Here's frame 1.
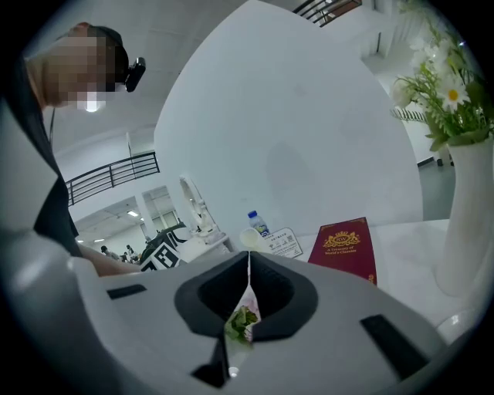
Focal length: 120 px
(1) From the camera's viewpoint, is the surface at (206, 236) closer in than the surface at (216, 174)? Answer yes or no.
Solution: No
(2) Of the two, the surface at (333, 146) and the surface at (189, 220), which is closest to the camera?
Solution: surface at (333, 146)
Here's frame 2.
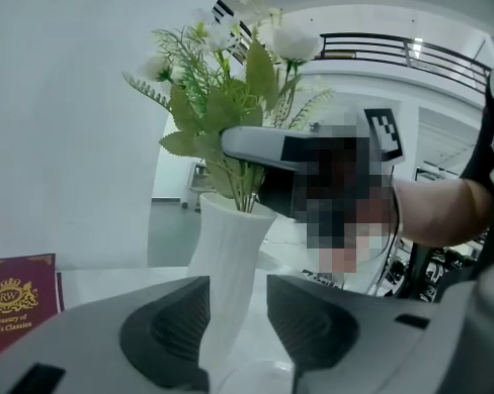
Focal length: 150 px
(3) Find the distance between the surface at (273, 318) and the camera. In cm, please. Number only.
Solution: 8.6
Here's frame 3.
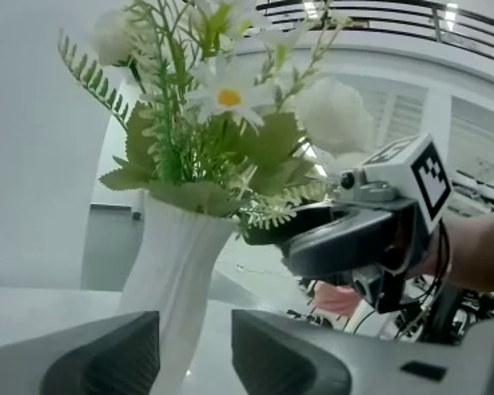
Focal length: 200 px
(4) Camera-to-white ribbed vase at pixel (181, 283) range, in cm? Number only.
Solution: 12.3
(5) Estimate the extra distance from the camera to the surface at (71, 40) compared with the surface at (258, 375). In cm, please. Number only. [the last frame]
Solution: 10.8
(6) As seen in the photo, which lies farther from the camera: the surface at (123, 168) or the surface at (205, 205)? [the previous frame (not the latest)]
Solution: surface at (123, 168)
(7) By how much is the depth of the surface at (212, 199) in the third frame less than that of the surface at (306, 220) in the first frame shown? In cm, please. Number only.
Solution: 35.0
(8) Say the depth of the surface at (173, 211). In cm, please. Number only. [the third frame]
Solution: 11.7
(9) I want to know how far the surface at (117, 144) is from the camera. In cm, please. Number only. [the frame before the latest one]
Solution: 23.3
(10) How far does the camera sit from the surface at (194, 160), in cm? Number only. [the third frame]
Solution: 11.7
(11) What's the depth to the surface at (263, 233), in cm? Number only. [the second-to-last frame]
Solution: 14.4
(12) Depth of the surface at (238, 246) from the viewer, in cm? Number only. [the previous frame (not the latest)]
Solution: 13.2
